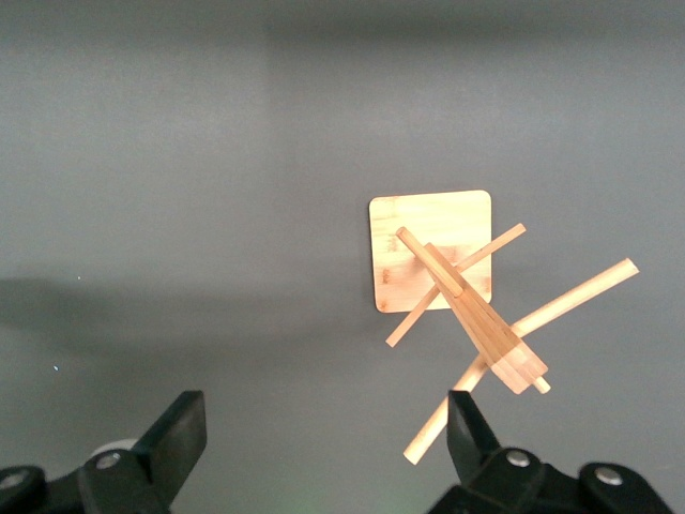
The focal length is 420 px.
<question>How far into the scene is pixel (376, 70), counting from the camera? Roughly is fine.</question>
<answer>53 centimeters</answer>
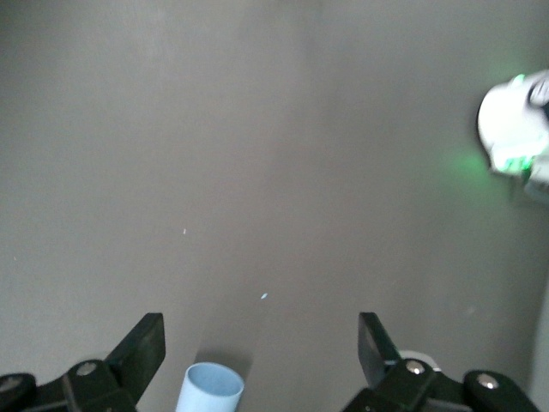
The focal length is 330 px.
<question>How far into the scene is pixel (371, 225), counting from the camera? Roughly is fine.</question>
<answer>55 centimeters</answer>
